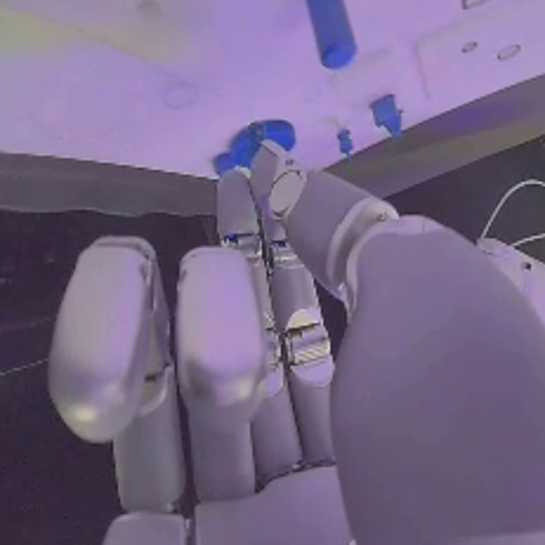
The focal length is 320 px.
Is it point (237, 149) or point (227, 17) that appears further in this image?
point (237, 149)

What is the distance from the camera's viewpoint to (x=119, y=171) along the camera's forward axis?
270mm

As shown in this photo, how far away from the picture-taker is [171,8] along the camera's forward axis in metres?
0.124

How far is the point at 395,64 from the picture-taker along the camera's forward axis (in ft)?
0.687

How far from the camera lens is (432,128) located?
36.8 centimetres

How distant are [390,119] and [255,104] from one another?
0.117 m

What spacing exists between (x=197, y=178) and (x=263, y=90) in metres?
0.145

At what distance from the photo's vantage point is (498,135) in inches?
17.98

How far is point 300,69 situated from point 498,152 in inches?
26.13

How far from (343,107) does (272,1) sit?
0.143 metres

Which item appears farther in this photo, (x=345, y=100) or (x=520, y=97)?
(x=520, y=97)

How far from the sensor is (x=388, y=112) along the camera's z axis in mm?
247

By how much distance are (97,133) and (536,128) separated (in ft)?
2.290

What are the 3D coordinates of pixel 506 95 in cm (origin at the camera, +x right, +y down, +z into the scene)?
(27.8, -18.3, 29.6)

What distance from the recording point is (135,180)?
0.976 ft

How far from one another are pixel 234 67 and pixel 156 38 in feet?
0.179

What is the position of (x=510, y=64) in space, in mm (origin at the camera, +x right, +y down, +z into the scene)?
(219, -167, 221)

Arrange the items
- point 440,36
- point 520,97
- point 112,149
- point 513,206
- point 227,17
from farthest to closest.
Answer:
1. point 513,206
2. point 520,97
3. point 112,149
4. point 440,36
5. point 227,17

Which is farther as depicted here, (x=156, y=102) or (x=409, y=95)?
(x=409, y=95)

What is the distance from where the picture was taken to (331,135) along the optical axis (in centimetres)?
32.1

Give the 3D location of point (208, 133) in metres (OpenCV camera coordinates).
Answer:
(-0.055, -0.091, 0.257)

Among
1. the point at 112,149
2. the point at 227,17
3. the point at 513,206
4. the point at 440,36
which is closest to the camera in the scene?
the point at 227,17

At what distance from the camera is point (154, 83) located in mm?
183
